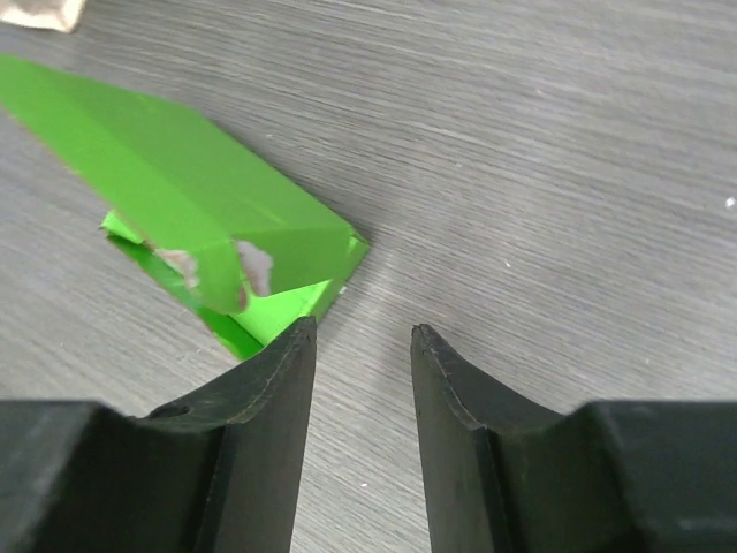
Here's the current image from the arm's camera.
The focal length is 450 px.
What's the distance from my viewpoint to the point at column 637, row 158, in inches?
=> around 7.6 inches
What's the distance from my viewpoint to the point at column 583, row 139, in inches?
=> around 7.9 inches
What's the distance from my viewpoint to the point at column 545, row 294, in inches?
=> around 7.9 inches
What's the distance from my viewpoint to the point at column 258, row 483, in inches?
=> around 3.0 inches
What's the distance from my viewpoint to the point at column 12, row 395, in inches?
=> around 11.5 inches
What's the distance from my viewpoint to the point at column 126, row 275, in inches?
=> around 10.7 inches
